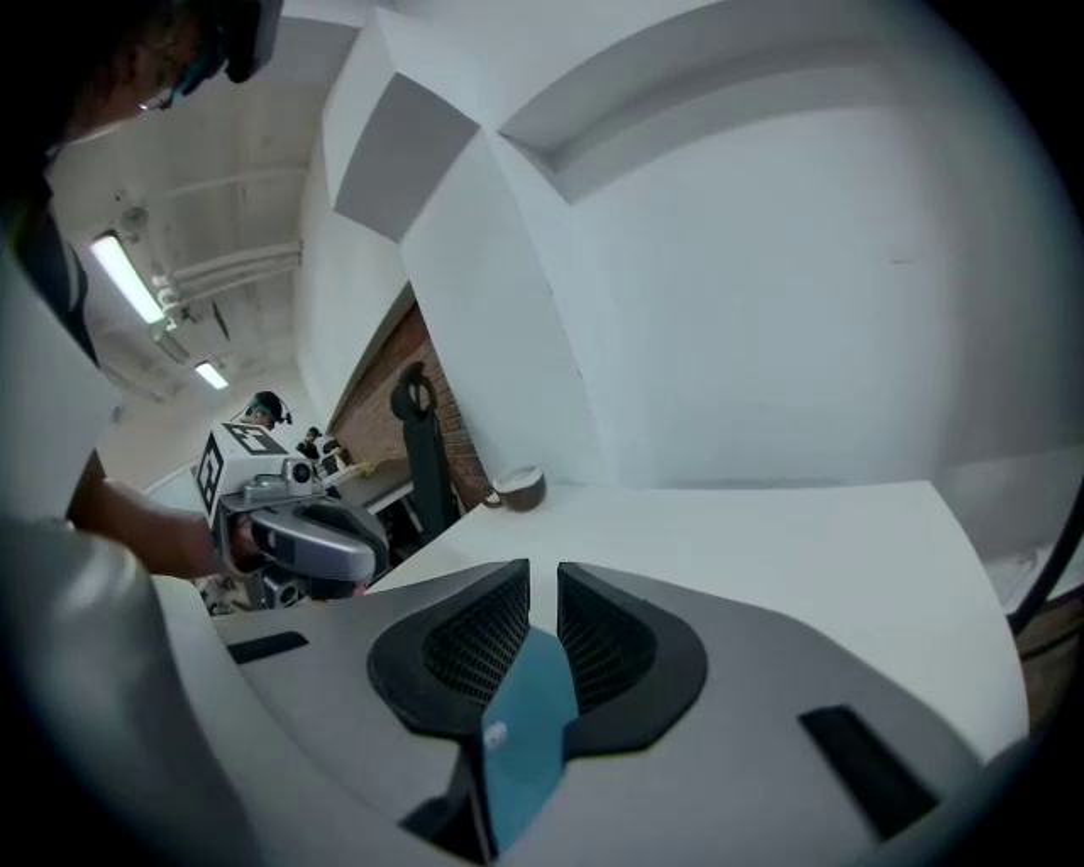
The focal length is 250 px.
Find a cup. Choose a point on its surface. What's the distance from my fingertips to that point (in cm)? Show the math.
Where the fingertips would meet: pixel (529, 555), depth ≈ 10.7 cm
Cup: pixel (517, 488), depth ≈ 45.5 cm
Forward = object depth - fingertip depth = 45.5 - 10.7 = 34.8 cm
Right of the fingertips ≈ -4.4 cm
Down from the fingertips ≈ 4.4 cm
Distance = sqrt(forward^2 + right^2 + down^2) = sqrt(34.8^2 + (-4.4)^2 + 4.4^2) = 35.4 cm
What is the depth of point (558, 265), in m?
0.386
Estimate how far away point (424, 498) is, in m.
0.768
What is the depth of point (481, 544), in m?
0.423
